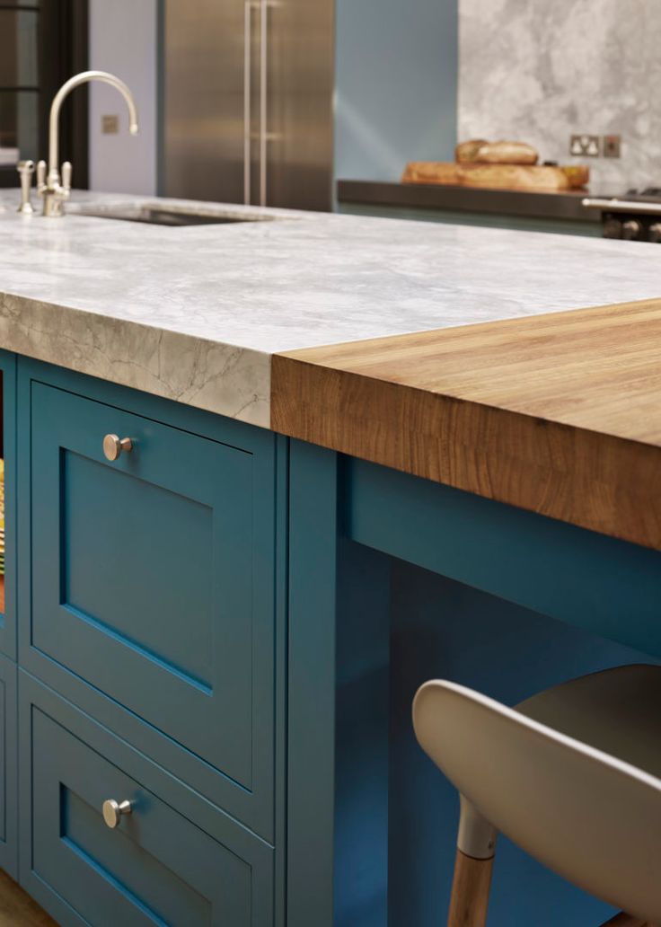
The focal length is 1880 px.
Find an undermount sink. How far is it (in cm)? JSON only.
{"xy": [171, 216], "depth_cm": 472.9}
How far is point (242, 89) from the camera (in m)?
5.79
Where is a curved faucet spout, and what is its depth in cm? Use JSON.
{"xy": [65, 93], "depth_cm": 417.7}
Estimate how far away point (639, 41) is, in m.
5.38
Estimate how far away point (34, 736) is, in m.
2.97
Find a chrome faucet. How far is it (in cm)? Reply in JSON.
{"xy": [52, 178], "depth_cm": 418.8}
